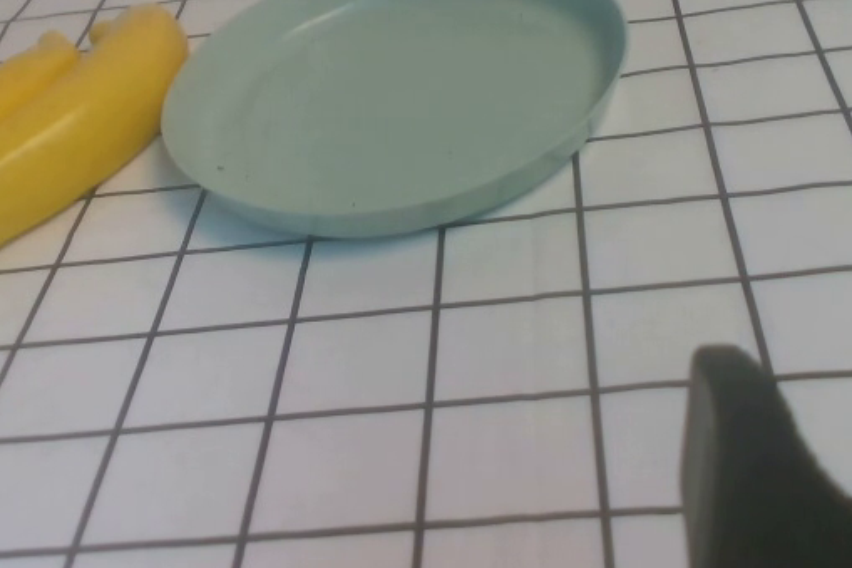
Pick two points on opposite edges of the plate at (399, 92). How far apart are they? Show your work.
Real size ≈ 18.9 cm
Opposite edges: (169, 151), (625, 36)
Size in pixels = √((625 − 169)² + (151 − 36)²) = 470 px
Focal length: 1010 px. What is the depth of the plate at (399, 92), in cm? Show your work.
Depth = focal length × real size / size in pixels = 1010 × 18.9 / 470 = 40.6 cm
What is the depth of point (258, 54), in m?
0.470
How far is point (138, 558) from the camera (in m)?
0.282
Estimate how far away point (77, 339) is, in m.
0.357
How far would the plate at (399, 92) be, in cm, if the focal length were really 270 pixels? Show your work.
Depth = focal length × real size / size in pixels = 270 × 18.9 / 470 = 10.9 cm
